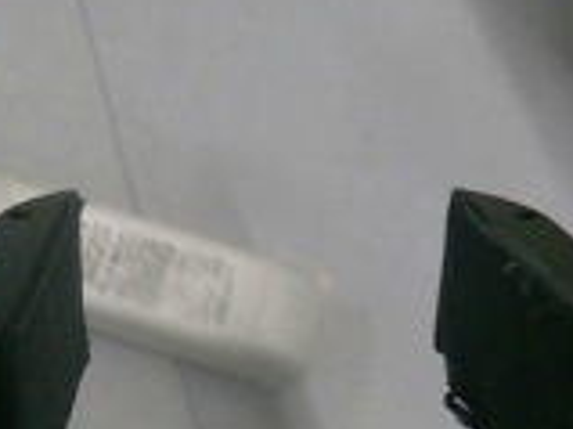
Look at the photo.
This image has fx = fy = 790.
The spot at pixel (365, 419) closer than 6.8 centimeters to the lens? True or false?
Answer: False.
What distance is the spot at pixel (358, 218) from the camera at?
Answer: 16.9 centimeters, roughly.
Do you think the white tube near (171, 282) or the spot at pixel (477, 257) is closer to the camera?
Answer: Pretty sure it's the spot at pixel (477, 257).
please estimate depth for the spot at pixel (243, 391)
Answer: Depth: 15.2 centimeters.
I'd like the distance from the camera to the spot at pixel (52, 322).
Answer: 8.1 centimeters.
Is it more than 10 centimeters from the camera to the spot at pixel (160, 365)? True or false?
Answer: True.
